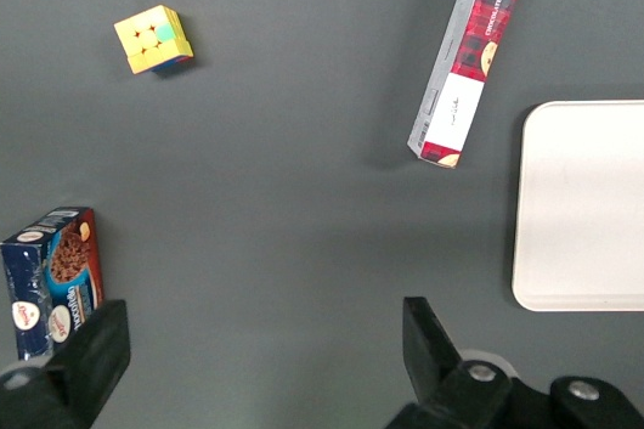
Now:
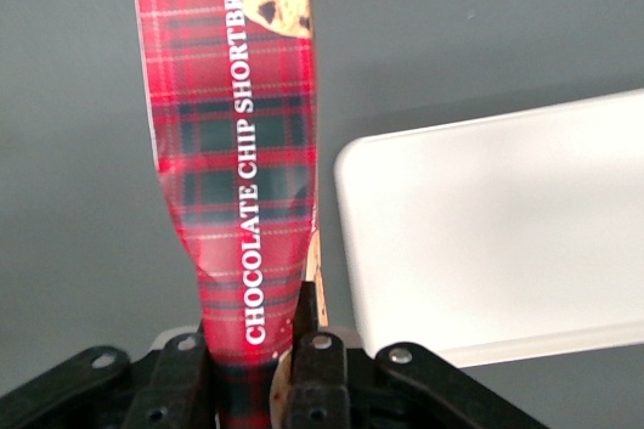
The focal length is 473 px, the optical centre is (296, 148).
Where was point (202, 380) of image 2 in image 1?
on the gripper
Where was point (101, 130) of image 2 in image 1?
[328, 58]
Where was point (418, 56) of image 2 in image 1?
[608, 41]
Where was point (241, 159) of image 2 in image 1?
out of view
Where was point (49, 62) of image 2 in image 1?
out of view
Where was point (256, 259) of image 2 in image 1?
out of view
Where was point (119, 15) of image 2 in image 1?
out of view
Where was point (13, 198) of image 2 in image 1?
[235, 104]
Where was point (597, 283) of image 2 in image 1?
out of view
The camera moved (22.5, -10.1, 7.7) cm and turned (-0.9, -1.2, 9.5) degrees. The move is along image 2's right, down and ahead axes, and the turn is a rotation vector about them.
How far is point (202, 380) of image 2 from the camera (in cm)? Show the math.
Same point in image 1: it moves with the camera, so can't triangulate
Estimated depth ≈ 10.3 cm
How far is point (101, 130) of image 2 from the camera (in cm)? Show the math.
Same point in image 1: (328, 58)
Lens distortion: small
Without the rotation = (328, 58) rotated by (0.9, 1.2, -9.5) degrees = (322, 45)
Disparity in x = 322 − 101 = 221 px
Pixels from centre = 322 − 296 = 26 px
Depth = (focal length × move right − pixels from centre × move ahead) ÷ disparity = (473 × 22.5 − 26 × 7.7) ÷ 221 = (10642.5 − 200.2) ÷ 221 = 10442.3 ÷ 221 = 47.3 cm
